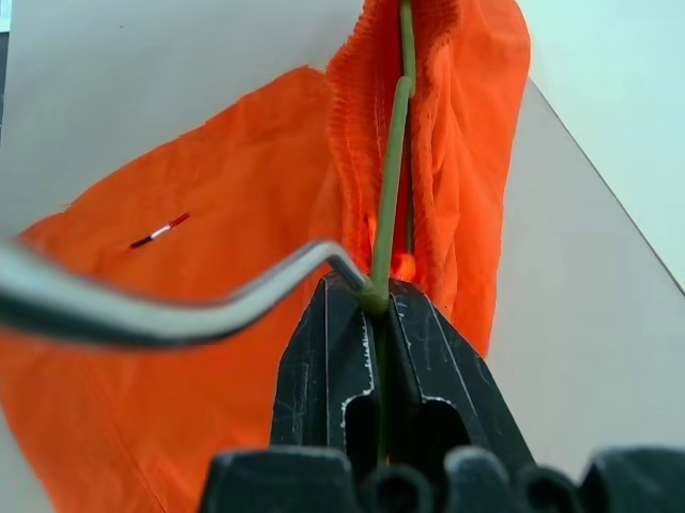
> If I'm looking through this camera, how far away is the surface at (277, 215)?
About 24 cm
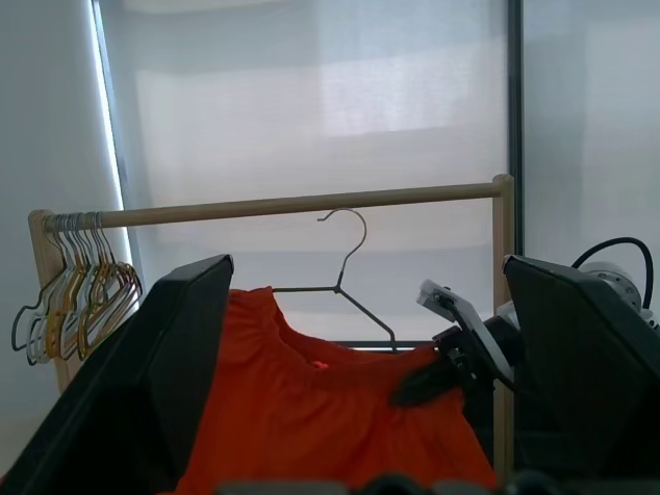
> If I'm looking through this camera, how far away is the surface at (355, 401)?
About 35 cm
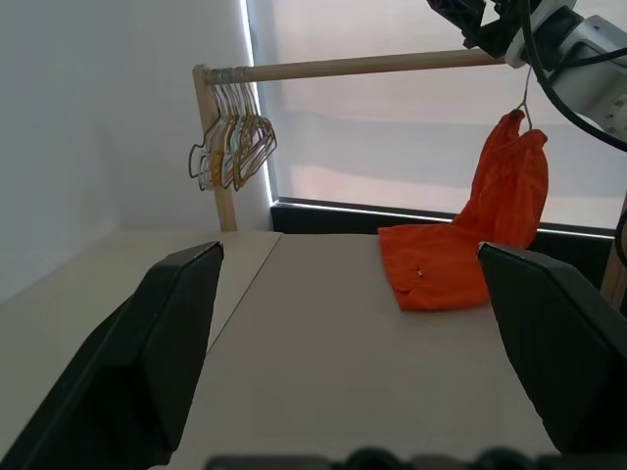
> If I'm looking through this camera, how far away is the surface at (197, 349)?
About 8 cm
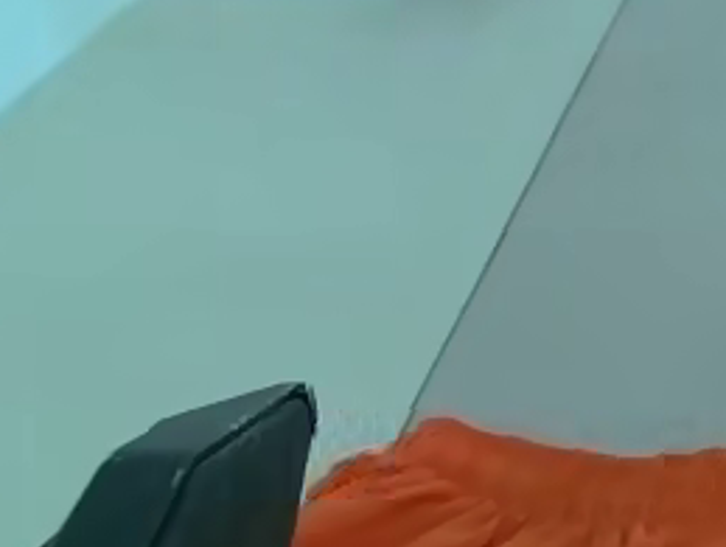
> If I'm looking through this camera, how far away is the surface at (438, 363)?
About 47 cm
